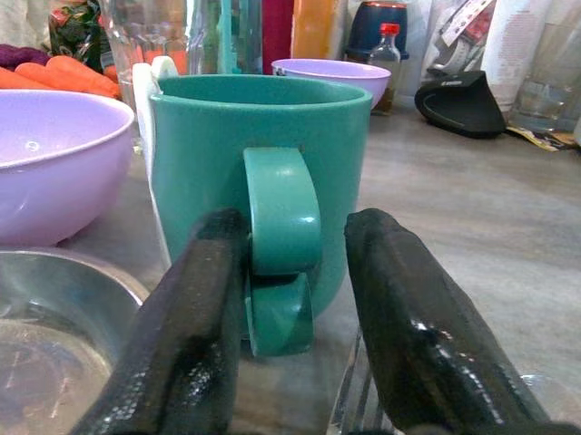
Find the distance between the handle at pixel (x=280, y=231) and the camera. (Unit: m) 0.083 meters
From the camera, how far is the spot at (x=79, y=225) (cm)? 18.8 centimeters
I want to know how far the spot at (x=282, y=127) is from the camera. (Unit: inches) 4.2 inches
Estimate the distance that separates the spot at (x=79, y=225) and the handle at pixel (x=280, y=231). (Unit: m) 0.149 meters
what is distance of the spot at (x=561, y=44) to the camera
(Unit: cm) 43.4 centimeters
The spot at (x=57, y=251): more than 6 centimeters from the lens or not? yes
